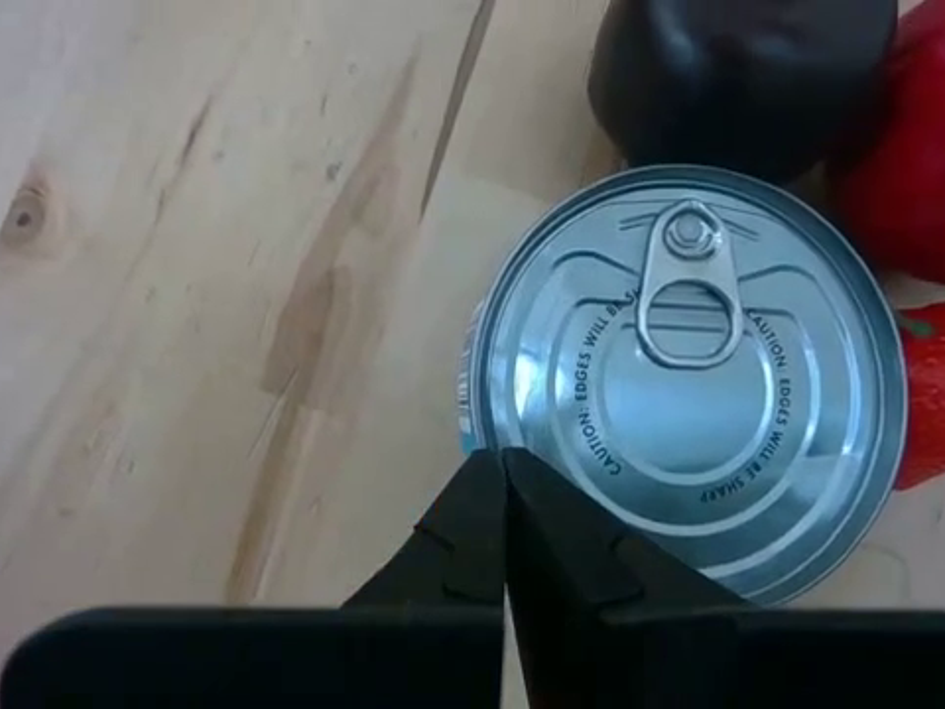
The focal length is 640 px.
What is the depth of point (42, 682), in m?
0.036
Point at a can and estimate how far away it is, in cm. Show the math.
Location: (682, 357)
Endpoints: (509, 258), (896, 465)
Apparent size = √((896 − 509)² + (465 − 258)²) = 439 px
Physical size ≈ 8.1 cm
Distance = focal length × physical size ÷ apparent size = 640 × 8.1 ÷ 439 = 11.8 cm
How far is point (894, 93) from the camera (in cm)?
12.6
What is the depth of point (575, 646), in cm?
6.6
